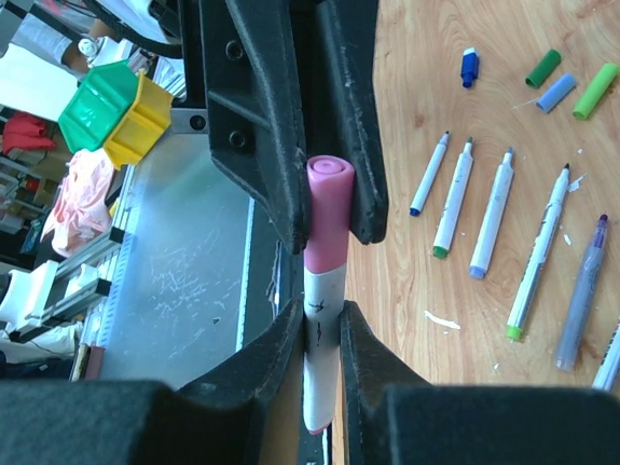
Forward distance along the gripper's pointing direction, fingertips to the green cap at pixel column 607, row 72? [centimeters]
about 21.7 cm
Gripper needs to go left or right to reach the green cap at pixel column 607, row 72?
right
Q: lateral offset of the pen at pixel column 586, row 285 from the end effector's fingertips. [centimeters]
15.9 cm right
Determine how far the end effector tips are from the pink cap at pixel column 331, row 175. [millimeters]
about 63 mm
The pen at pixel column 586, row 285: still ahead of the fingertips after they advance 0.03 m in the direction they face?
yes
